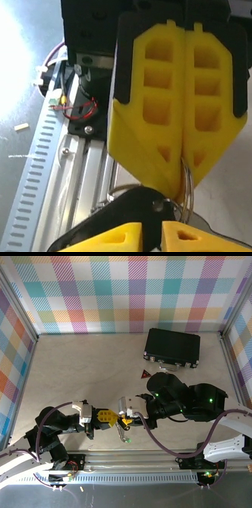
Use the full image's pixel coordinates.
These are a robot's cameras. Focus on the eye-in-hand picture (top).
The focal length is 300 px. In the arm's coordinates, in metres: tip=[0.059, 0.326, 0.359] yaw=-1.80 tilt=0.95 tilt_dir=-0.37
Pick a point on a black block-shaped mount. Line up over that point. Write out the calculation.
Black block-shaped mount: at (83, 5)
Where the gripper would land: (146, 243)
Gap right in the image ≈ -0.030 m
Gap up in the image ≈ 0.094 m
Image right, in the arm's axes = (cos(yaw), sin(yaw)) = (cos(-1.80), sin(-1.80)) = (-0.227, -0.974)
Image up, in the arm's axes = (-sin(yaw), cos(yaw)) = (0.974, -0.227)
Move = gap right * image right + gap up * image up = -0.030 * (-0.227, -0.974) + 0.094 * (0.974, -0.227) = (0.098, 0.008) m
Goal = tip + move = (0.059, 0.326) + (0.098, 0.008) = (0.157, 0.334) m
Length of the move = sqrt(0.098^2 + 0.008^2) = 0.098 m
Lined up before the move (within 0.02 m)? 0.098 >= 0.02, so no
